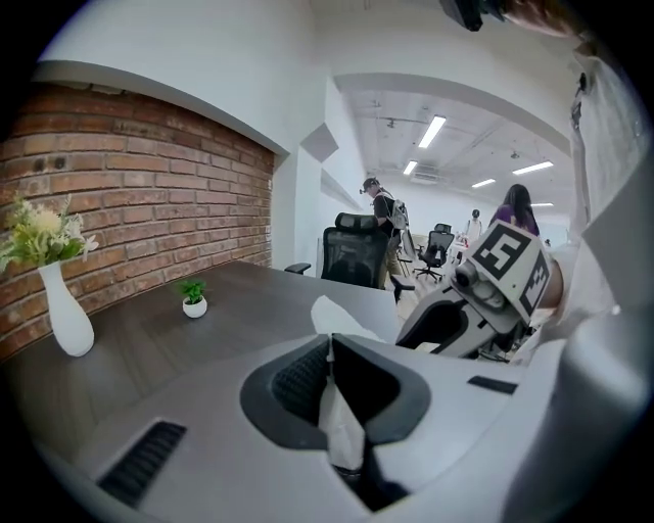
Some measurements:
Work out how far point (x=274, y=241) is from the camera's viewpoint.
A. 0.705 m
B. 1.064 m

B

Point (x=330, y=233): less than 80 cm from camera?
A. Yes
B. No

B

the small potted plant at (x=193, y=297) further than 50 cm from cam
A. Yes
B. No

B

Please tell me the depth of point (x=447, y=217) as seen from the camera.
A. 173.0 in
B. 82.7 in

A

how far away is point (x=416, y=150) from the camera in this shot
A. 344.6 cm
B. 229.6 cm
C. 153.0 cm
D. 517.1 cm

A

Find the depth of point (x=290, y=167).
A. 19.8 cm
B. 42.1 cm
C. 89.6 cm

C

